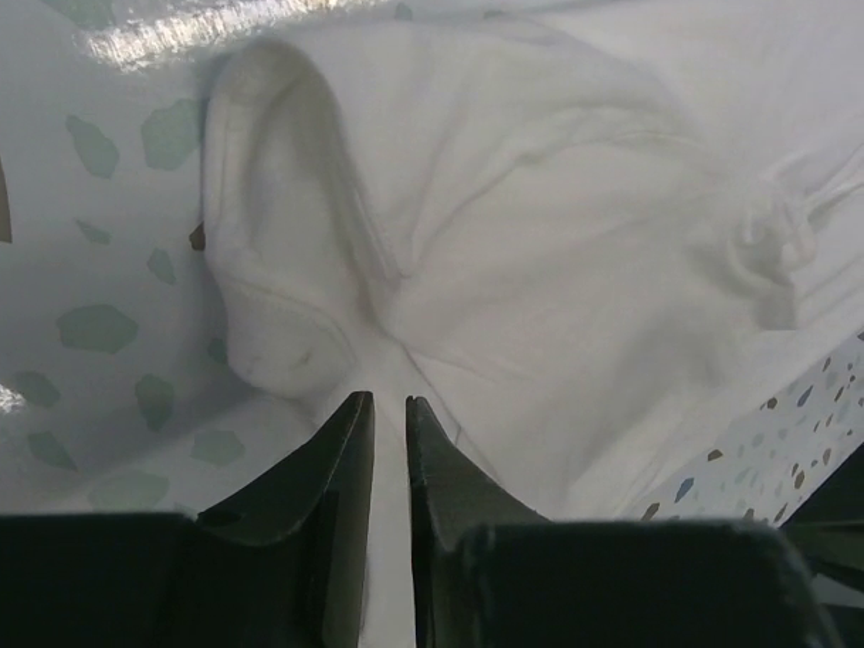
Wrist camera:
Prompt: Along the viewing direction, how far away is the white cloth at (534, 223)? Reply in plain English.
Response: Estimated at 20.0 centimeters.

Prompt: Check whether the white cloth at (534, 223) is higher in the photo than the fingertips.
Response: Yes.

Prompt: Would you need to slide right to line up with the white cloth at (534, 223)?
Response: Yes.

